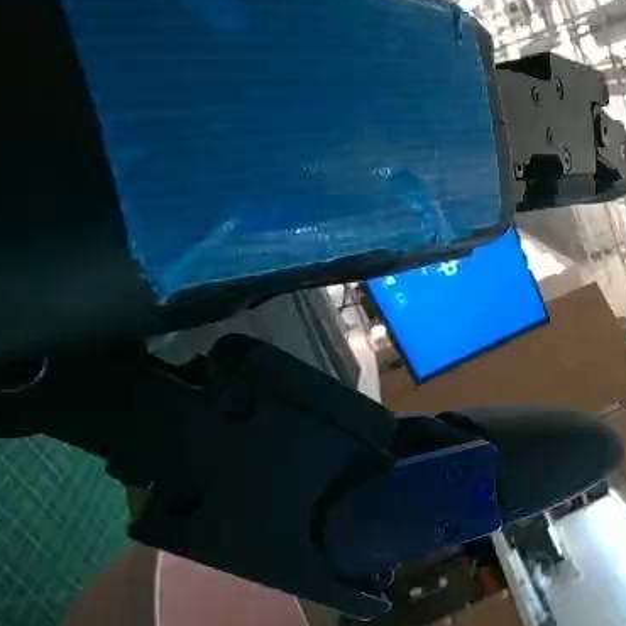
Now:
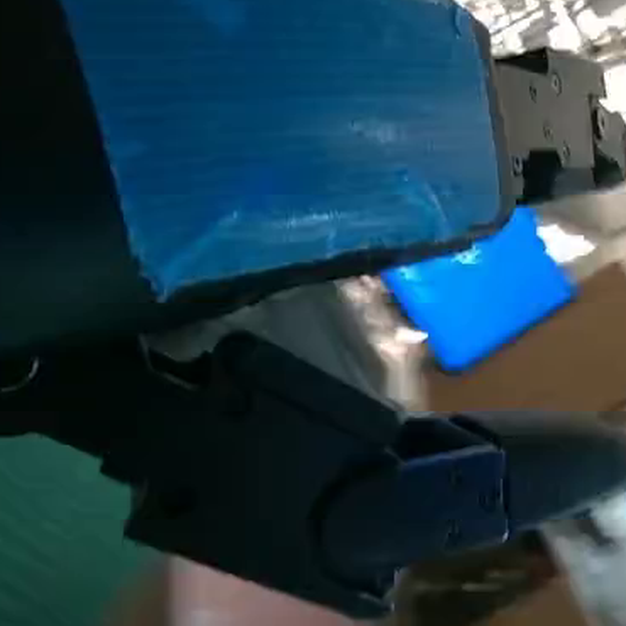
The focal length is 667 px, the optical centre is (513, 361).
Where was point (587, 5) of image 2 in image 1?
[591, 31]
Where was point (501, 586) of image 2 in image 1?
[448, 594]
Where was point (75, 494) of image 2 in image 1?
[53, 476]
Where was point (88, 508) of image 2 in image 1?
[65, 490]
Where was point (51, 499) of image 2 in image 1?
[31, 479]
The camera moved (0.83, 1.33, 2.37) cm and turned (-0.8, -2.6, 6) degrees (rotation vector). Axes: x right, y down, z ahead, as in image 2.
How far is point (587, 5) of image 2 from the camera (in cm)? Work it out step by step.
Match in image 1: (591, 31)
Lens distortion: small
With the camera's turn undone = (591, 31) rotated by (0.8, 2.6, -6) degrees = (587, 10)
Disparity in y = 10 - 5 = 5 px, too small to triangulate
Depth by eye ~ 444.3 cm
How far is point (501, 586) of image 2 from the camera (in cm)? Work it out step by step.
Match in image 1: (448, 594)
Lens distortion: small
With the camera's turn undone = (448, 594) rotated by (0.8, 2.6, -6) degrees = (503, 587)
Disparity in x = 503 - 501 = 2 px, too small to triangulate
Depth by eye ~ 326.2 cm
